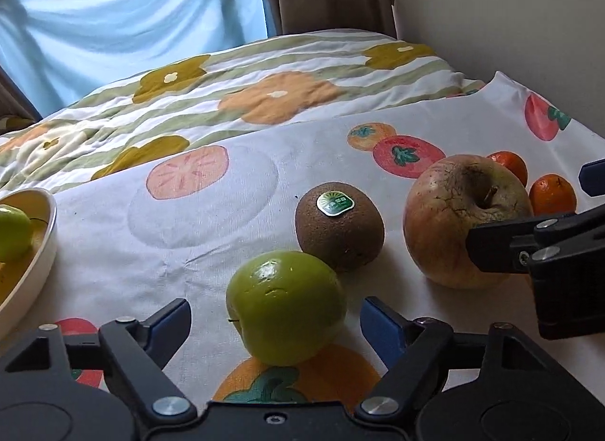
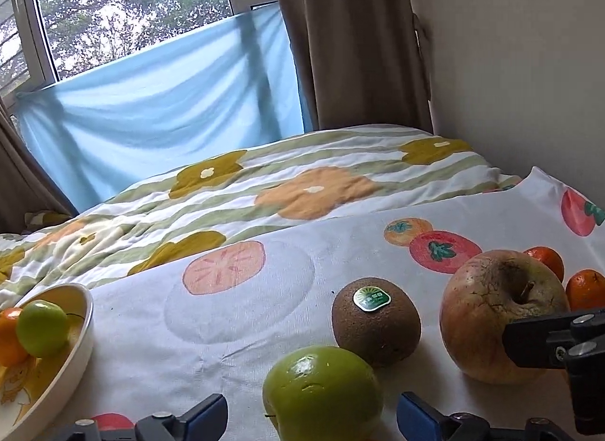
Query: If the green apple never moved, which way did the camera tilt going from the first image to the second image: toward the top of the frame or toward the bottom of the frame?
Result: toward the top of the frame
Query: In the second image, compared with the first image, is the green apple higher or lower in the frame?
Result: lower
